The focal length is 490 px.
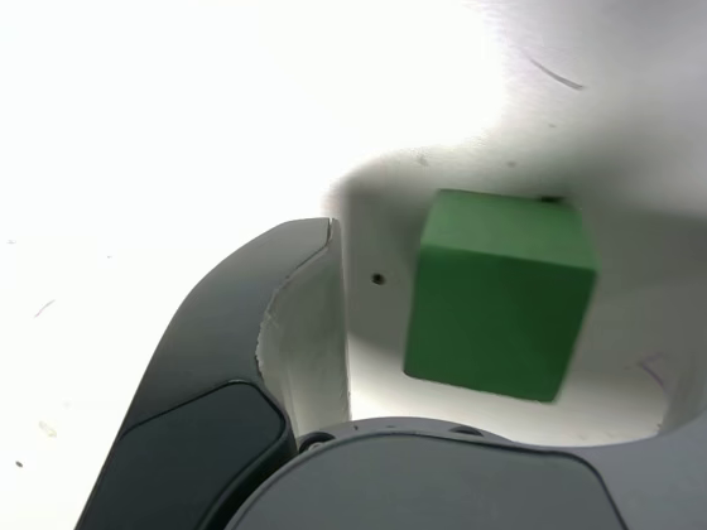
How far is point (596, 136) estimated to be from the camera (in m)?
0.13

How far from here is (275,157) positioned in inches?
6.11

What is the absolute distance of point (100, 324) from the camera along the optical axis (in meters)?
0.21

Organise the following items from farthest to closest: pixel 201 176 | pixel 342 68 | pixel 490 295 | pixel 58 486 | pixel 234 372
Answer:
pixel 58 486 → pixel 201 176 → pixel 342 68 → pixel 490 295 → pixel 234 372

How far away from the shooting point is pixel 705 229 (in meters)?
0.14

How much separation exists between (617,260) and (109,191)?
6.73 inches

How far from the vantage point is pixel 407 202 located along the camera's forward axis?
0.15m

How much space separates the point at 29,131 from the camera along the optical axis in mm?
173

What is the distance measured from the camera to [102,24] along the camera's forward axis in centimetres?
14.9

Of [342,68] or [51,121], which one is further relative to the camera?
[51,121]

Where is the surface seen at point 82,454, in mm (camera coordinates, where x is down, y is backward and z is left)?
(104, -261, 148)

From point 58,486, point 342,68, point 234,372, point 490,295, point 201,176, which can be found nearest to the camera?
point 234,372

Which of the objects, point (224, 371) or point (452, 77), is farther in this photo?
point (452, 77)

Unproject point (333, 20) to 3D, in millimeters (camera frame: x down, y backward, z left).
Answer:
(-66, -133, 5)

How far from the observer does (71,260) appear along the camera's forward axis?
197mm

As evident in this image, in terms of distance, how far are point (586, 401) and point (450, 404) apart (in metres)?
0.05

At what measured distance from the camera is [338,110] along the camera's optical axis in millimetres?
144

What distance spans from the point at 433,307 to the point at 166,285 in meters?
0.12

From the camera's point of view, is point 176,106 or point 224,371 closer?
point 224,371

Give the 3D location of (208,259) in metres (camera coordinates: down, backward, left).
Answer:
(-0.002, -0.180, 0.053)

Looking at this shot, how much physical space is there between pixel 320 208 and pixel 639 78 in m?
0.09

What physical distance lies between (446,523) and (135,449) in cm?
4.2
